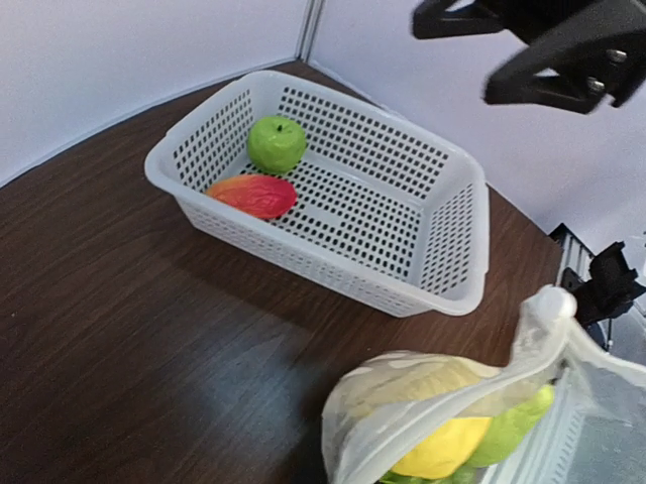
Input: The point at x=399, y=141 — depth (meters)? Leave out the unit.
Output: 0.444
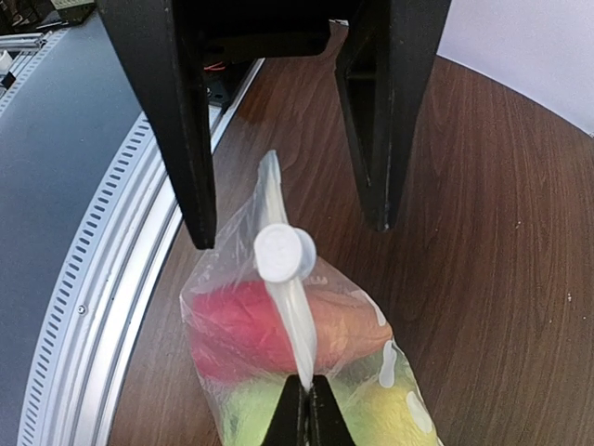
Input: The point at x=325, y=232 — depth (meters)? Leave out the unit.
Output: 0.338
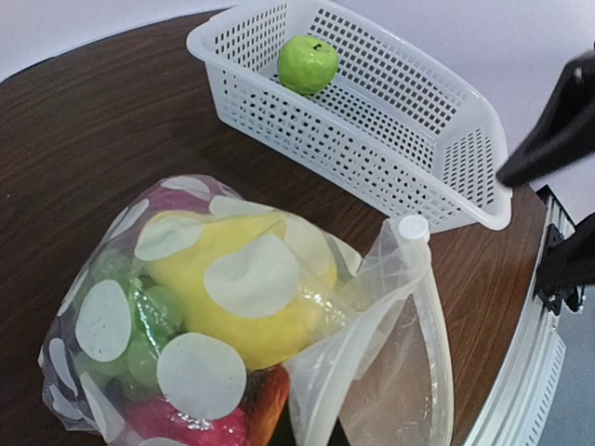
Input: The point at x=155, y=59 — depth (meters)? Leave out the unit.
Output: 0.349
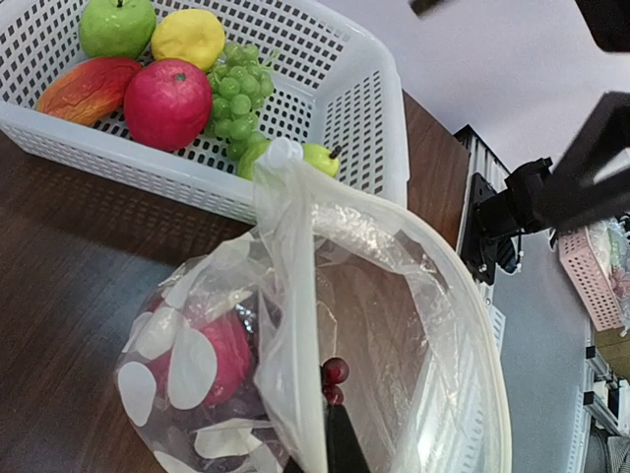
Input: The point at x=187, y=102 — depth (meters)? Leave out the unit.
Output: 0.217
